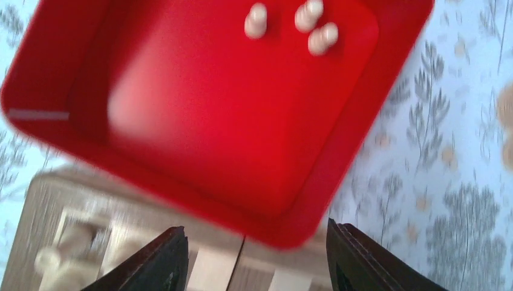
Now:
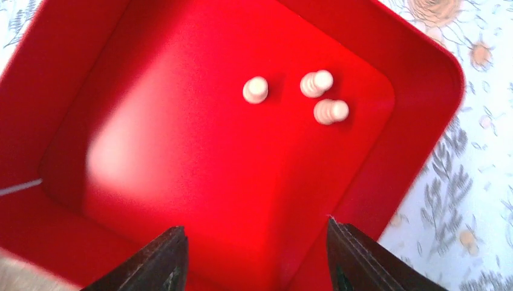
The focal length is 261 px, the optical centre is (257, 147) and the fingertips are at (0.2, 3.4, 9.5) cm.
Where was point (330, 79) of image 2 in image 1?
[320, 6]
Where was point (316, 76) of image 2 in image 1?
[308, 5]
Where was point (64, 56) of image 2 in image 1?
out of view
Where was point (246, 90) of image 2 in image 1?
[247, 21]
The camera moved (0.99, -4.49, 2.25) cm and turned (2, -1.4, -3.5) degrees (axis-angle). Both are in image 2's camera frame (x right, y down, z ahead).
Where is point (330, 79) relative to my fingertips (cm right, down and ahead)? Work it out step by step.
Match in image 1: (320, 6)
Lens distortion: small
With the camera's turn undone = (320, 6) rotated by (-2, 1.4, 3.5) degrees = (334, 21)
Parallax in y = 21 − 79 = -58 px
Pixels from centre = 21 − 147 = -126 px
Depth = (focal length × move down − pixels from centre × move ahead) / parallax = (261 × (-4.49) − (-126) × 2.25) / (-58) = (-1171.89 − (-283.5)) / (-58) = -888.39 / (-58) = 15.3 cm
Right of the camera = (x − centre x) × depth / focal length = (330 − 257) × 15.3 / 261 = 4.3 cm
Down from the camera = (y − centre y) × depth / focal length = (79 − 147) × 15.3 / 261 = -4.0 cm
From the fingertips = (right, down, depth) − fingertips = (4.3, -4.0, 15.3) − (0.2, 3.4, 9.5) = (4.1, -7.4, 5.8) cm
Between the fingers? no
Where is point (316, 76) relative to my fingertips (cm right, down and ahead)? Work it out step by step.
Match in image 1: (308, 5)
Lens distortion: small
With the camera's turn undone = (308, 5) rotated by (-2, 1.4, 3.5) degrees = (322, 19)
Parallax in y = 19 − 76 = -57 px
Pixels from centre = 19 − 147 = -128 px
Depth = (focal length × move down − pixels from centre × move ahead) / parallax = (261 × (-4.49) − (-128) × 2.25) / (-57) = (-1171.89 − (-288)) / (-57) = -883.89 / (-57) = 15.5 cm
Right of the camera = (x − centre x) × depth / focal length = (316 − 257) × 15.5 / 261 = 3.5 cm
Down from the camera = (y − centre y) × depth / focal length = (76 − 147) × 15.5 / 261 = -4.2 cm
From the fingertips = (right, down, depth) − fingertips = (3.5, -4.2, 15.5) − (0.2, 3.4, 9.5) = (3.3, -7.6, 6.0) cm
Between the fingers? no
